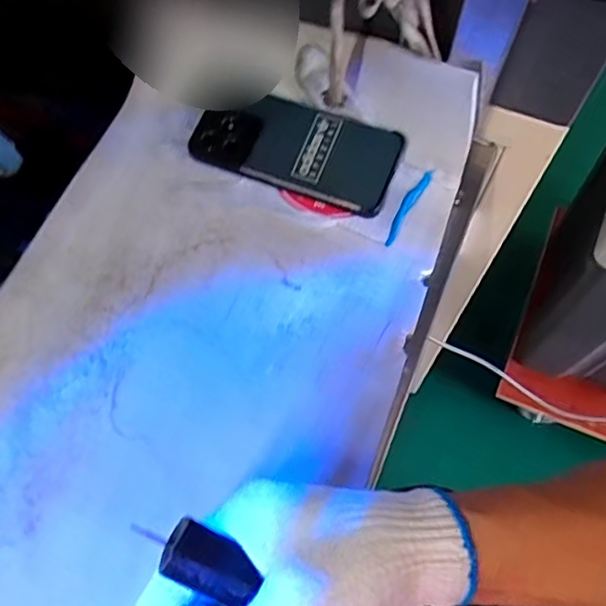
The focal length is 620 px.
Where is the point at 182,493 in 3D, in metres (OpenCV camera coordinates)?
(-0.078, 0.123, 0.399)

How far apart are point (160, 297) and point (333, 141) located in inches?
7.36

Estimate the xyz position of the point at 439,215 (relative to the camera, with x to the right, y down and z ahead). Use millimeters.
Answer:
(113, -72, 510)

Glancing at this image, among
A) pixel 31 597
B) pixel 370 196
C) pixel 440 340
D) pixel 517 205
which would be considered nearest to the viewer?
pixel 31 597

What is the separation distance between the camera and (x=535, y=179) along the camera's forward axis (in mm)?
568

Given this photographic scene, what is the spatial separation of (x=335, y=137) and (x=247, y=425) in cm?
24.2

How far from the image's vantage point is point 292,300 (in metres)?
0.464

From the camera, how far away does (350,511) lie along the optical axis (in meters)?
0.304

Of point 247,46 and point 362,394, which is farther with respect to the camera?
point 247,46

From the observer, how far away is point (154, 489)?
400 millimetres

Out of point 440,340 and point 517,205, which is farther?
point 440,340

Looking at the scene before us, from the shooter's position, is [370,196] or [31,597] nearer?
[31,597]

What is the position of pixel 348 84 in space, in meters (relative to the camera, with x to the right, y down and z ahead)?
(0.038, -0.183, 0.517)

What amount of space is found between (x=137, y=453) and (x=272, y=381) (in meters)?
0.102

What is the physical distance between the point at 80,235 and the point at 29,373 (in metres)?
0.114

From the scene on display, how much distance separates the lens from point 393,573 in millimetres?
291

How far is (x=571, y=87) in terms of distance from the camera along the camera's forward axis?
505mm

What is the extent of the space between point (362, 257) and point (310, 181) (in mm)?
74

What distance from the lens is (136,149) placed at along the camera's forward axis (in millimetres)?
514

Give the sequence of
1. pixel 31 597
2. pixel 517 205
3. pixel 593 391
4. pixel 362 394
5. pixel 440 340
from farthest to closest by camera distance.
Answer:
pixel 593 391 > pixel 440 340 > pixel 517 205 > pixel 362 394 > pixel 31 597

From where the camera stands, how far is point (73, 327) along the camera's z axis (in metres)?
0.447

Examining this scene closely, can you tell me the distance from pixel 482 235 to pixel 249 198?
283mm

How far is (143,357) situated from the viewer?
0.439m
